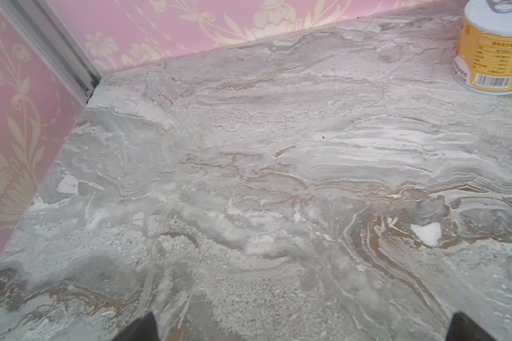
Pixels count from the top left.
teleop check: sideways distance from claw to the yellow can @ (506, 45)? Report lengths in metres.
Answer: right 0.181
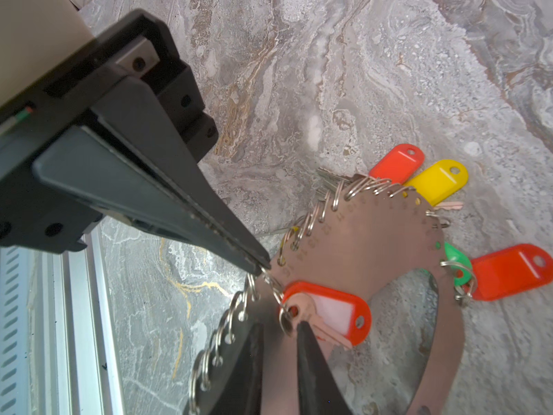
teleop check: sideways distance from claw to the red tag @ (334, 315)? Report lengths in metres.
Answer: right 0.028
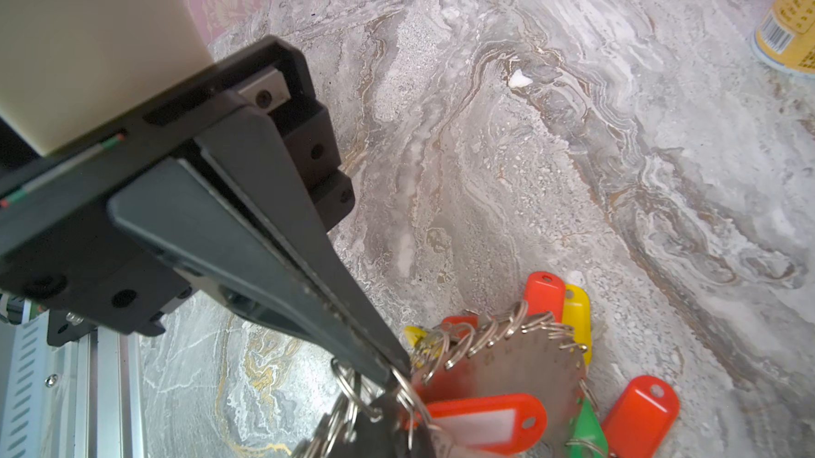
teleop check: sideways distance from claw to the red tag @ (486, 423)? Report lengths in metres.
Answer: right 0.025
